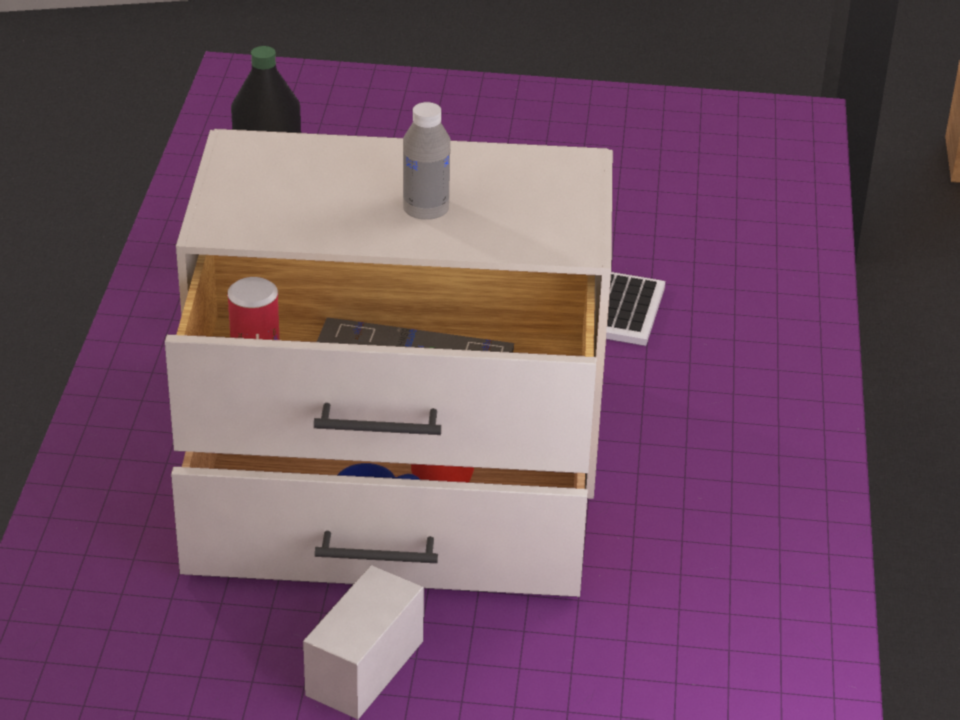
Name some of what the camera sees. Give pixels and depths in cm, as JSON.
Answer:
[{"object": "box", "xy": [363, 641], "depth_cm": 215.4}]

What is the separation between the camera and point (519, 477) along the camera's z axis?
246.7 centimetres

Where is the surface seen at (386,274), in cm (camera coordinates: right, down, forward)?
(-10.6, -9.7, 238.5)

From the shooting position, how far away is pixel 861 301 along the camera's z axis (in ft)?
12.565

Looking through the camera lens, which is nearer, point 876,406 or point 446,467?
point 446,467

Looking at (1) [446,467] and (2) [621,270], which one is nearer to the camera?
(1) [446,467]

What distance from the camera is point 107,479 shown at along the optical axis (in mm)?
2464

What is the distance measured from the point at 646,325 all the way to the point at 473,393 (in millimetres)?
575

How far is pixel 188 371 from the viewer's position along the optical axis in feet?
7.150

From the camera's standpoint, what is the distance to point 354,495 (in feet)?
7.355

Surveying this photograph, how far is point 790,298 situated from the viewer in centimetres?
278.0

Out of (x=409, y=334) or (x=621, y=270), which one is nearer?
(x=409, y=334)

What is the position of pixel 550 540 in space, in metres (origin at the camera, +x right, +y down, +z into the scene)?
(0.076, 0.194, 2.266)

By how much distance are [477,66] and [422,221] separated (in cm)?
219.3

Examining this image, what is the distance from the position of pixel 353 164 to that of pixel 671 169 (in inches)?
29.29

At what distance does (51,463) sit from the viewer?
248.4 cm

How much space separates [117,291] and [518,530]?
765 mm

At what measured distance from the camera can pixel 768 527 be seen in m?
2.426
